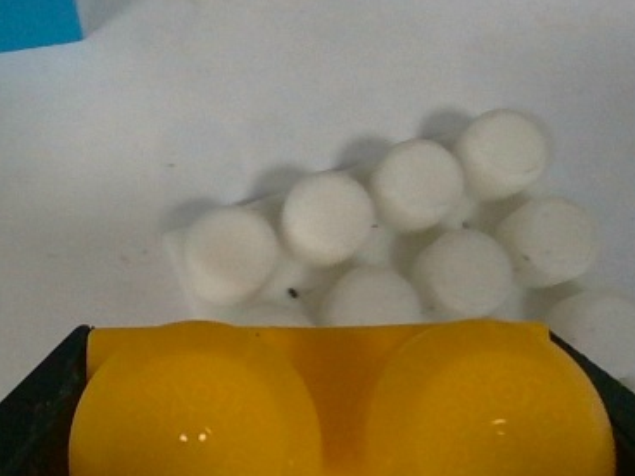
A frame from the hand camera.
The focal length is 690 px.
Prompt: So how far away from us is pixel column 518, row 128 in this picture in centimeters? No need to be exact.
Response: Pixel column 518, row 128 sits about 23cm away.

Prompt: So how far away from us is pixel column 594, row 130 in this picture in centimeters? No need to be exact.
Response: Pixel column 594, row 130 sits about 26cm away.

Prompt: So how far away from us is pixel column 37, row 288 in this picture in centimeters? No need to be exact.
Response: Pixel column 37, row 288 sits about 20cm away.

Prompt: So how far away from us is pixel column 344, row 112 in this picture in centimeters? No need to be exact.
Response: Pixel column 344, row 112 sits about 24cm away.

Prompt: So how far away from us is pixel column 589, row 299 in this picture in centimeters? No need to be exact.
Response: Pixel column 589, row 299 sits about 21cm away.

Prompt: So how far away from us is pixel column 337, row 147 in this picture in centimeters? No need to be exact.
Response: Pixel column 337, row 147 sits about 24cm away.

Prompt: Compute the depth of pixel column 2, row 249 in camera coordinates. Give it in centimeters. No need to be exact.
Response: Close to 20cm.

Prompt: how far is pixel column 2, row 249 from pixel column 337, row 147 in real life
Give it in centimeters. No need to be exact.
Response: Estimated: 11cm.

